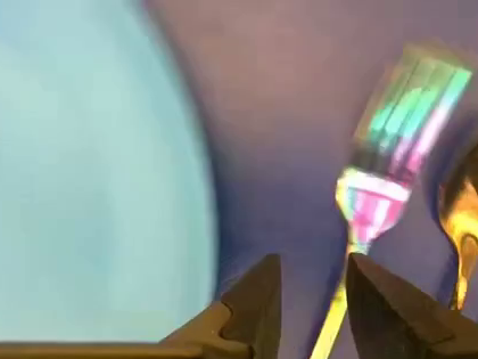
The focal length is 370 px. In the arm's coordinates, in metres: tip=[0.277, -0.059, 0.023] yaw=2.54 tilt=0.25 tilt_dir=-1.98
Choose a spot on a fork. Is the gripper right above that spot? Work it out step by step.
Fork: pixel (402, 125)
Going straight down, the gripper lands at: (309, 246)
Gap right in the image ~ 0.033 m
Gap up in the image ~ 0.046 m
Image right, in the arm's axes = (cos(yaw), sin(yaw)) = (cos(2.54), sin(2.54)) = (-0.824, 0.566)
Image up, in the arm's axes = (-sin(yaw), cos(yaw)) = (-0.566, -0.824)
Move = gap right * image right + gap up * image up = 0.033 * (-0.824, 0.566) + 0.046 * (-0.566, -0.824) = (-0.053, -0.019) m
Target = tip + move = (0.277, -0.059) + (-0.053, -0.019) = (0.224, -0.078) m
Distance to move = sqrt((-0.053)**2 + (-0.019)**2) = 0.056 m
Lined up (within 0.02 m)? 0.056 >= 0.02, so no
